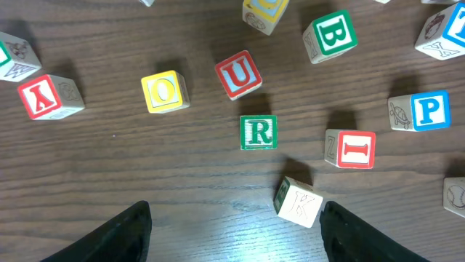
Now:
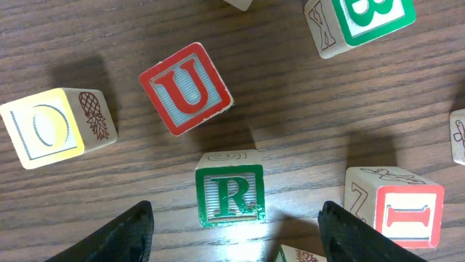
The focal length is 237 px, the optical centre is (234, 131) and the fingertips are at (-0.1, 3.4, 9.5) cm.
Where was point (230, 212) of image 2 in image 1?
[258, 141]
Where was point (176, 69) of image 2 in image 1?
[234, 63]
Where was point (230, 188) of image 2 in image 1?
[258, 127]
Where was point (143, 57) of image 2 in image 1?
[209, 58]
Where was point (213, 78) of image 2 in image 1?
[253, 69]
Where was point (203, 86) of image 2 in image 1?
[248, 73]
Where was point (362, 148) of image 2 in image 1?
[335, 118]
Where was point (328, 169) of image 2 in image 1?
[314, 130]
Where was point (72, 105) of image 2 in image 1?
[178, 79]
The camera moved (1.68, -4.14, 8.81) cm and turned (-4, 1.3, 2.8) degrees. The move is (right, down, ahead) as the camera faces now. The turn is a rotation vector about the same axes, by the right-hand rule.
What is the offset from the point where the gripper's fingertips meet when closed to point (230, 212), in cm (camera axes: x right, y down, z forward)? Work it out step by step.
In image 1: (258, 141)
Lens distortion: small
Without the rotation = (258, 141) rotated by (4, -1.3, -2.8) degrees = (253, 123)
Parallax in y = 123 - 212 = -89 px
Pixels from centre = 123 - 131 = -8 px
Depth = (focal length * move down - pixels from centre * move ahead) / parallax = (237 * (-4.14) - (-8) * 8.81) / (-89) = (-981.18 - (-70.48)) / (-89) = -910.7 / (-89) = 10.2 cm
Right of the camera = (x - centre x) * depth / focal length = (230 - 234) * 10.2 / 237 = -0.2 cm
Down from the camera = (y - centre y) * depth / focal length = (212 - 131) * 10.2 / 237 = 3.5 cm
From the fingertips = (right, down, depth) - fingertips = (-0.2, 3.5, 10.2) - (-0.1, 3.4, 9.5) = (-0.1, 0.1, 0.7) cm
Is that point where the fingertips would close? maybe
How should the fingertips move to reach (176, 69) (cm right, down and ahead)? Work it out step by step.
In image 1: (234, 63)
Lens distortion: small
Without the rotation = (234, 63) rotated by (4, -1.3, -2.8) degrees = (225, 45)
Parallax in x = 225 - 176 = 49 px
Pixels from centre = 225 - 234 = -9 px
Depth = (focal length * move right - pixels from centre * move ahead) / parallax = (237 * 1.68 - (-9) * 8.81) / 49 = (398.16 - (-79.29)) / 49 = 477.45 / 49 = 9.7 cm
Right of the camera = (x - centre x) * depth / focal length = (176 - 234) * 9.7 / 237 = -2.4 cm
Down from the camera = (y - centre y) * depth / focal length = (69 - 131) * 9.7 / 237 = -2.5 cm
From the fingertips = (right, down, depth) - fingertips = (-2.4, -2.5, 9.7) - (-0.1, 3.4, 9.5) = (-2.3, -5.9, 0.2) cm
Is that point where the fingertips would close? no
